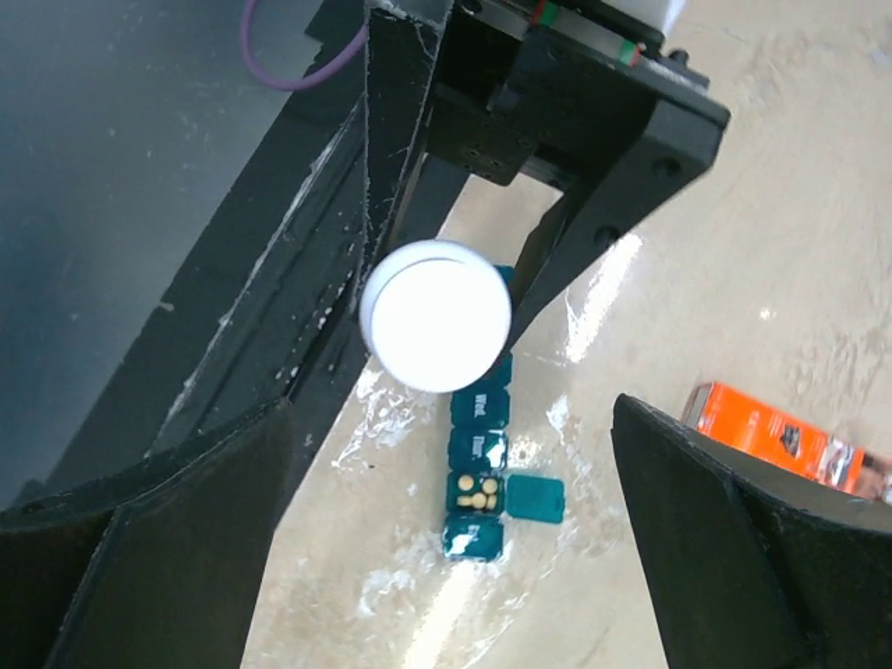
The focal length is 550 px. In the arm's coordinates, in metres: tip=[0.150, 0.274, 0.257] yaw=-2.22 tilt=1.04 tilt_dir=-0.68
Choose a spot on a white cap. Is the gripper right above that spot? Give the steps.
White cap: pixel (435, 307)
Spot straight below the gripper: (437, 422)
Gap right in the picture ~ -0.005 m
Gap up in the picture ~ 0.029 m
Picture right, in the arm's axes = (cos(yaw), sin(yaw)) = (cos(-2.22), sin(-2.22)) = (-0.605, -0.797)
Picture up, in the arm's axes = (-sin(yaw), cos(yaw)) = (0.797, -0.605)
Move = gap right * picture right + gap up * picture up = -0.005 * (-0.605, -0.797) + 0.029 * (0.797, -0.605) = (0.026, -0.014) m
Target = tip + move = (0.150, 0.274) + (0.026, -0.014) = (0.176, 0.260) m
Length of the move = sqrt(0.026**2 + (-0.014)**2) = 0.030 m
Lined up (within 0.02 m)? 0.030 >= 0.02, so no
